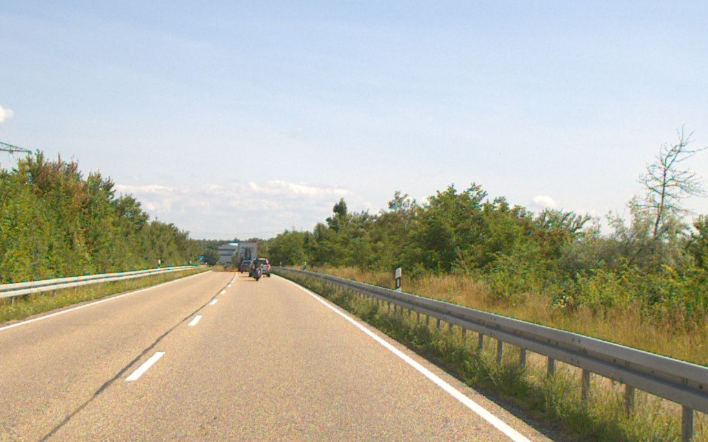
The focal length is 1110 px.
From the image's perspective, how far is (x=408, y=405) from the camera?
11.5m

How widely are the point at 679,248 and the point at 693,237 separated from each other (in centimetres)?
228

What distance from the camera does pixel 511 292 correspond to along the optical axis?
113ft

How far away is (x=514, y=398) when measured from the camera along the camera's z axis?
11.8 meters

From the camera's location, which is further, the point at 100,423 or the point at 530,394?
the point at 530,394

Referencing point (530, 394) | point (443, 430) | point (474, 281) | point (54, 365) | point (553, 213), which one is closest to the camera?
point (443, 430)

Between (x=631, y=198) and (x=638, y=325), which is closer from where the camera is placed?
(x=638, y=325)

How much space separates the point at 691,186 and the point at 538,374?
29.8 meters

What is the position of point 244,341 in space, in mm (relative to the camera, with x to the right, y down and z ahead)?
(-1963, 2062, 19790)

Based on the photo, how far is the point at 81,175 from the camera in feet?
230

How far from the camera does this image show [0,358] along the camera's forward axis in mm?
16507

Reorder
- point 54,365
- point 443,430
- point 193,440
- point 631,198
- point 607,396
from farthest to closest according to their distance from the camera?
point 631,198 > point 54,365 > point 607,396 > point 443,430 > point 193,440

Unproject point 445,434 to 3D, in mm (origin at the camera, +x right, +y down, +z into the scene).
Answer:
(792, 1759, 9600)

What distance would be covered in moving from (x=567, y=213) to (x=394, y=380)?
4513 centimetres

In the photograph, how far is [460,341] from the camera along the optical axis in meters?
17.5

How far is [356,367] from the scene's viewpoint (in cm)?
1546

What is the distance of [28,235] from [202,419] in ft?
123

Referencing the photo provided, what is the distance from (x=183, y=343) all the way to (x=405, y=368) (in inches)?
225

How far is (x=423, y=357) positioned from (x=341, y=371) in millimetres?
2444

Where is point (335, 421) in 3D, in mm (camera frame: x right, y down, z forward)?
(-173, 1778, 10305)

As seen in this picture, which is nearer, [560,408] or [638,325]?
[560,408]

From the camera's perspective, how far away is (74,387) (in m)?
12.8

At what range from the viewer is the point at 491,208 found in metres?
47.9
